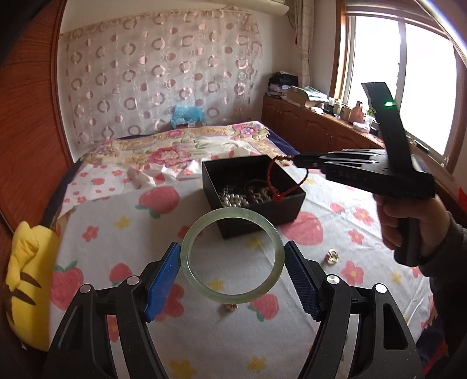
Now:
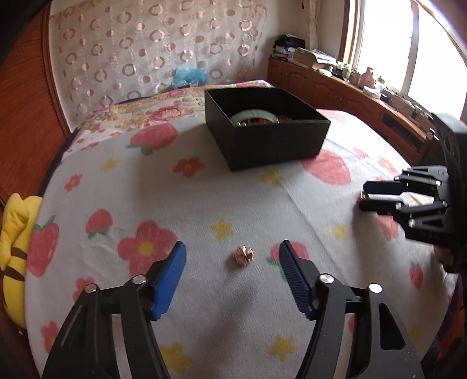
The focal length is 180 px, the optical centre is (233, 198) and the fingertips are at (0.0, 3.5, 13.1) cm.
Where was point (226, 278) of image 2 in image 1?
[219, 319]
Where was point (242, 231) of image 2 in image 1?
[230, 287]
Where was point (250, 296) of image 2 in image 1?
[236, 331]
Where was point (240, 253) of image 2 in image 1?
[229, 302]
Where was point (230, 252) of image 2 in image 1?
[221, 302]
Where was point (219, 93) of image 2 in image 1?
[214, 165]
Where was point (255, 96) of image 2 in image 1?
[245, 165]
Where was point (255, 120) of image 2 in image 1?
[243, 192]
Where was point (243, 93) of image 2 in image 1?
[234, 163]
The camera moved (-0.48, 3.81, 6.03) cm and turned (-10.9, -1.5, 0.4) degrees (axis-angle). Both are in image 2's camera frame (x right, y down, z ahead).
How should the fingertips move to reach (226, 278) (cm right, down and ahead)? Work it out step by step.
Same point in image 1: (219, 319)
Lens distortion: too large to triangulate
Estimated depth: about 12.3 cm
Right of the camera: about -0.5 cm
Down from the camera: about 5.9 cm
From the fingertips = (right, down, depth) - fingertips = (-0.5, 5.9, 12.3) - (0.0, 3.5, 13.1) = (-0.5, 2.4, -0.8) cm
Between the fingers? no
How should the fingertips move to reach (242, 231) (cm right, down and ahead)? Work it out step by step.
Same point in image 1: (230, 287)
Lens distortion: too large to triangulate
Estimated depth: about 14.9 cm
Right of the camera = (x - centre x) * depth / focal length = (242 - 233) * 14.9 / 180 = 0.7 cm
Down from the camera = (y - centre y) * depth / focal length = (231 - 198) * 14.9 / 180 = 2.7 cm
From the fingertips = (right, down, depth) - fingertips = (0.7, 2.7, 14.9) - (0.0, 3.5, 13.1) = (0.7, -0.8, 1.8) cm
Between the fingers? no
